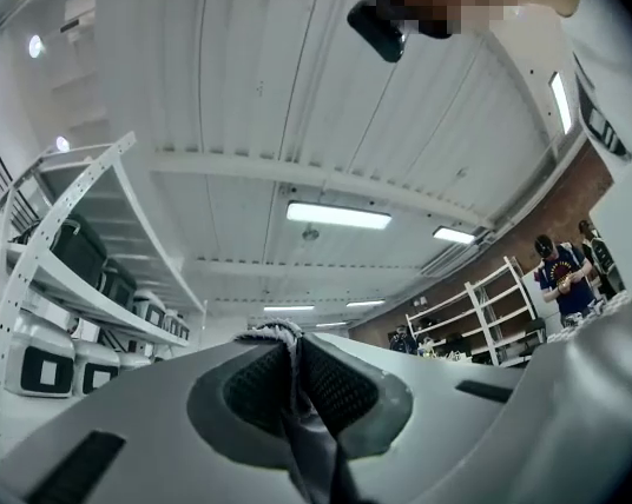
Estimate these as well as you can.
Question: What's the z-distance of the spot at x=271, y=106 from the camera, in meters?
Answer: Somewhere near 1.15 meters.

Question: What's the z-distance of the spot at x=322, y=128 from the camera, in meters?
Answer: Somewhere near 1.39 meters.

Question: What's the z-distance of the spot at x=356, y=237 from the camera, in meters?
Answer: Somewhere near 2.81 meters.

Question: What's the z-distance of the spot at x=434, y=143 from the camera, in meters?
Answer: Somewhere near 1.60 meters.

